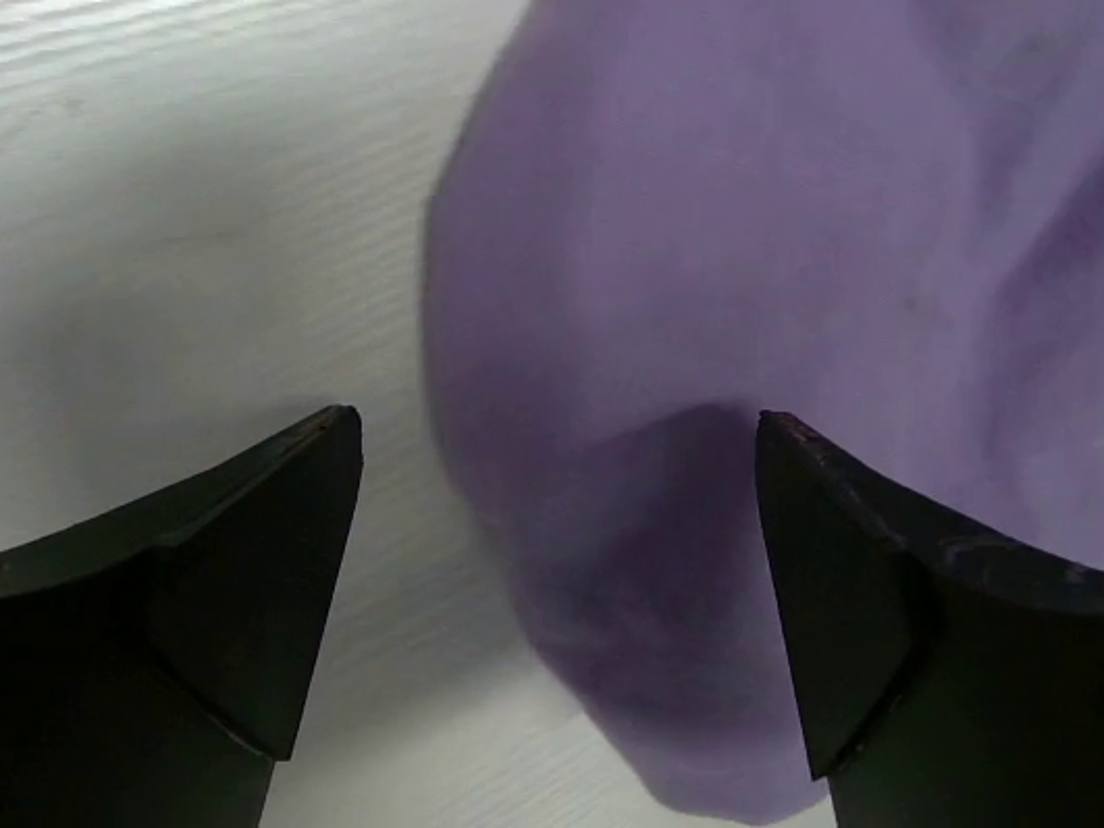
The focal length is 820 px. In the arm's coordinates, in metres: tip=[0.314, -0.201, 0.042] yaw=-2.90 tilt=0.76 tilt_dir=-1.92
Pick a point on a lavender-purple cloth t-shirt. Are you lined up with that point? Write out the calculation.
Lavender-purple cloth t-shirt: pixel (863, 132)
Going straight down, the gripper lands at: (529, 409)
Error right in the image ≈ 0.068 m
Error up in the image ≈ 0.052 m
Image right, in the arm's axes = (cos(yaw), sin(yaw)) = (cos(-2.90), sin(-2.90)) = (-0.971, -0.239)
Image up, in the arm's axes = (-sin(yaw), cos(yaw)) = (0.239, -0.971)
Move = error right × image right + error up × image up = 0.068 × (-0.971, -0.239) + 0.052 × (0.239, -0.971) = (-0.054, -0.067) m
Target = tip + move = (0.314, -0.201) + (-0.054, -0.067) = (0.260, -0.268) m
Distance to move = √((-0.054)² + (-0.067)²) = 0.086 m
Lined up (within 0.02 m)? 0.086 ≥ 0.02, so no
